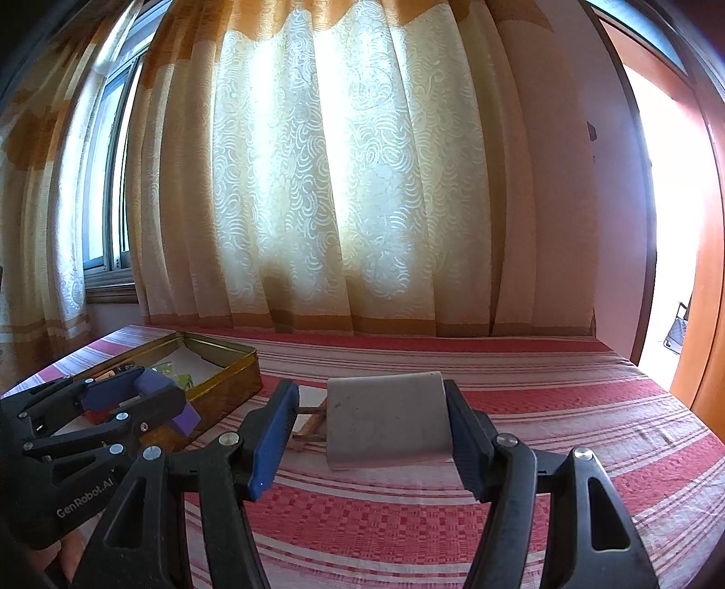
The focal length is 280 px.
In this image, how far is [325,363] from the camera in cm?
41.0

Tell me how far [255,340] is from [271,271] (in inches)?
5.43

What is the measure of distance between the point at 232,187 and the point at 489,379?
532 mm

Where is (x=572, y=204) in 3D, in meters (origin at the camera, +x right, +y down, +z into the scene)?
(0.378, -0.198, 0.375)

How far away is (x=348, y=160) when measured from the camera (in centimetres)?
43.2

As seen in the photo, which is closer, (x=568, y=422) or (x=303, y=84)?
(x=568, y=422)

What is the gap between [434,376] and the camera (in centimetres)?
10.6

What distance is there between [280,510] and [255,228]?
0.493 meters

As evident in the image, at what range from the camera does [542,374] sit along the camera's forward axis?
1.117 feet

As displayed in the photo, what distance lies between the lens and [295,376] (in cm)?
36.8

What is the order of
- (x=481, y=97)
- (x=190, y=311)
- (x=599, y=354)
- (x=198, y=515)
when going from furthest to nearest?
1. (x=190, y=311)
2. (x=599, y=354)
3. (x=481, y=97)
4. (x=198, y=515)

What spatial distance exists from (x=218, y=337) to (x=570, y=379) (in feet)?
2.045

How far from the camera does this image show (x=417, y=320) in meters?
0.494

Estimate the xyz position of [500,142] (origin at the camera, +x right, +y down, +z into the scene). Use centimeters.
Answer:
(22.6, -28.5, 36.3)

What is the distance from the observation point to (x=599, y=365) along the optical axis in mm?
339

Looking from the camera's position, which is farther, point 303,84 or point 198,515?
point 303,84

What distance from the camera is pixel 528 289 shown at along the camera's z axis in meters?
0.443

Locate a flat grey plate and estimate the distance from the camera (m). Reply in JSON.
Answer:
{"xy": [388, 419], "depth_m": 0.096}
